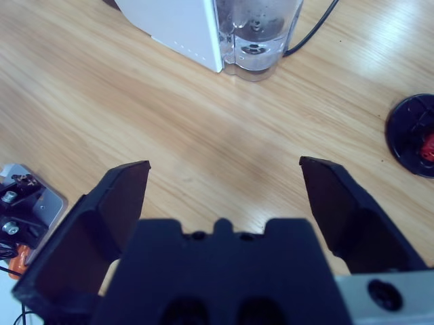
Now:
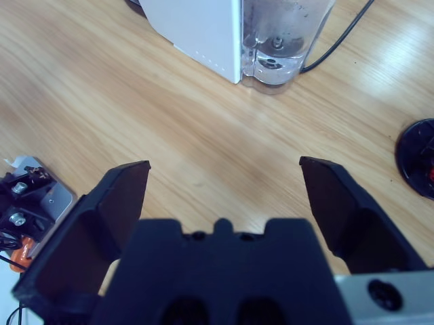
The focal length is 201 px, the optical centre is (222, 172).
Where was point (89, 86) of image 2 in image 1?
[69, 87]
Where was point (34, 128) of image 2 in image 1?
[18, 135]
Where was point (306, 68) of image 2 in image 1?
[289, 50]
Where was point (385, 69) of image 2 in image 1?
[372, 46]
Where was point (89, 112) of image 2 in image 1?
[72, 114]
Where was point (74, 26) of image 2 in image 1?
[49, 26]
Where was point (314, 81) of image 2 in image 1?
[299, 64]
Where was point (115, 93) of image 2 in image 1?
[96, 92]
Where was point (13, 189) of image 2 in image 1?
[3, 199]
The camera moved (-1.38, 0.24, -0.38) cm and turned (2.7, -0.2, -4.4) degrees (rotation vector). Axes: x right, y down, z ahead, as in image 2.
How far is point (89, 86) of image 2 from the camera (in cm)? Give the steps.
Same point in image 1: (69, 87)
Lens distortion: small
With the camera's turn undone = (69, 87) rotated by (-2.7, 0.2, 4.4) degrees = (80, 87)
Disparity in x = 80 - 89 = -9 px, too small to triangulate
Estimated depth ≈ 32.1 cm
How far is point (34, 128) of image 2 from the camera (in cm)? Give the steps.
Same point in image 1: (18, 135)
Lens distortion: too large to triangulate
Estimated depth ≈ 31.6 cm
